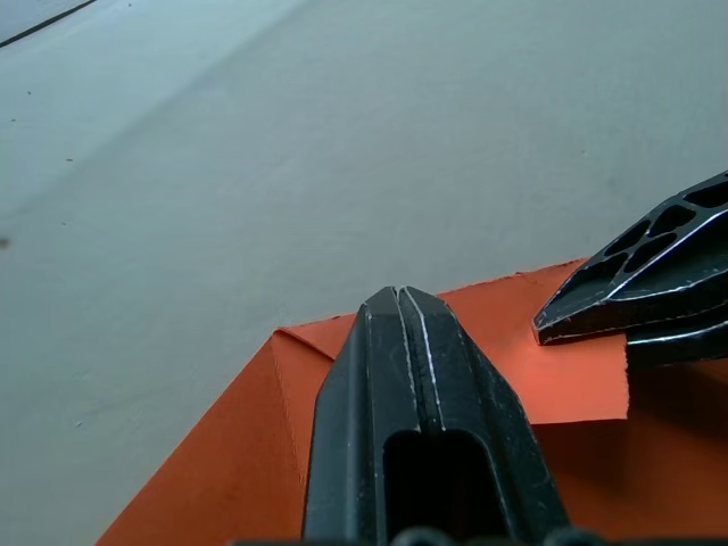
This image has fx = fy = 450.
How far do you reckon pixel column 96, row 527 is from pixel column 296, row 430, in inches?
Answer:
Approximately 1.5 in
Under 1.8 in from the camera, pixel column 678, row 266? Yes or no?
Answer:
No
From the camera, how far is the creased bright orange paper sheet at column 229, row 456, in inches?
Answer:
Approximately 3.4 in
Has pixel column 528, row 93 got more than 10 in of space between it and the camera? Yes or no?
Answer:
No
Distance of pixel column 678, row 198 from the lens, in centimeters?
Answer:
Approximately 8.9 cm
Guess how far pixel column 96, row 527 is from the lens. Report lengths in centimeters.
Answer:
Approximately 7.6 cm
